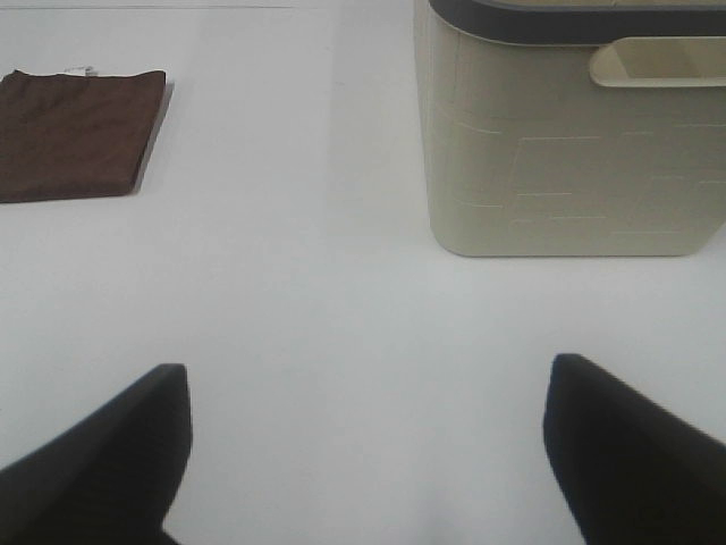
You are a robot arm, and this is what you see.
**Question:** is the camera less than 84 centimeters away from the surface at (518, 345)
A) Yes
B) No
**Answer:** A

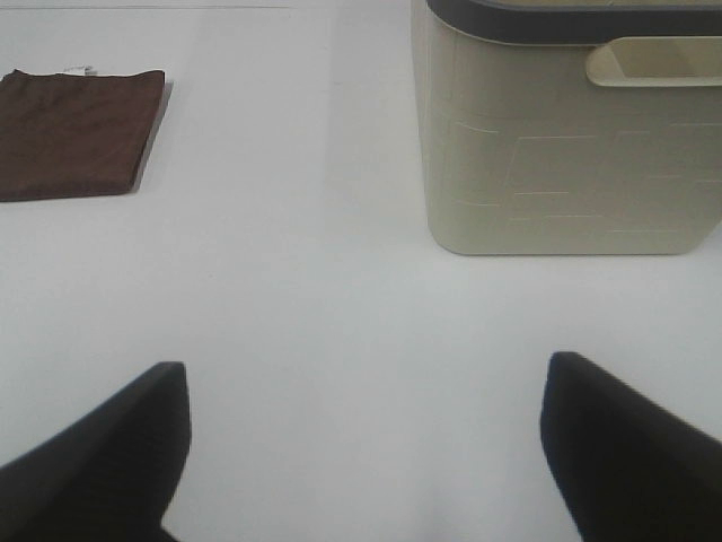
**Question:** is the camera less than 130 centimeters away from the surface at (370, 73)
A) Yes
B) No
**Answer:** A

